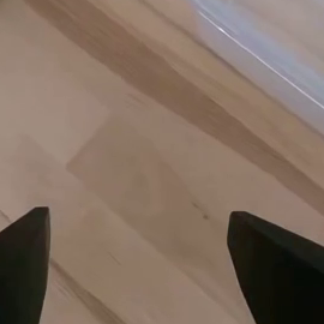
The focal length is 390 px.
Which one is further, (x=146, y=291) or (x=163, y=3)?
(x=163, y=3)

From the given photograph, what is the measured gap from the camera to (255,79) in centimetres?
25.5

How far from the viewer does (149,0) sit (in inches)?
10.14

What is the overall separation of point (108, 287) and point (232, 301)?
7.2cm

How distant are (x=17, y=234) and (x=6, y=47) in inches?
7.85

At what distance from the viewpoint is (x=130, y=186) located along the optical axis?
9.39 inches

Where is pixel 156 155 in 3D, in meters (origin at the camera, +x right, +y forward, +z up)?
(-0.004, 0.243, 0.004)

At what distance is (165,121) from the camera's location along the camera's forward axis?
0.25 meters

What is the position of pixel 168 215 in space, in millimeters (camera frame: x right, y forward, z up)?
(3, 238, -32)

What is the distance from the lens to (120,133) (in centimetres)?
24.3

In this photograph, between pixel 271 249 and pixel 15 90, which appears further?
pixel 15 90

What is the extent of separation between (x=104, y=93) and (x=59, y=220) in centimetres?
8.5

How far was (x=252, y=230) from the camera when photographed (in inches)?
3.89

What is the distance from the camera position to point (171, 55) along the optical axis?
0.830ft

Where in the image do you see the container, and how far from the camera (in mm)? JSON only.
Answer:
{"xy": [318, 61], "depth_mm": 261}

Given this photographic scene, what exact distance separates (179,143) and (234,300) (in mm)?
98

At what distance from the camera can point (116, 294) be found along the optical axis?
22.9cm

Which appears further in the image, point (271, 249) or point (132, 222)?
point (132, 222)
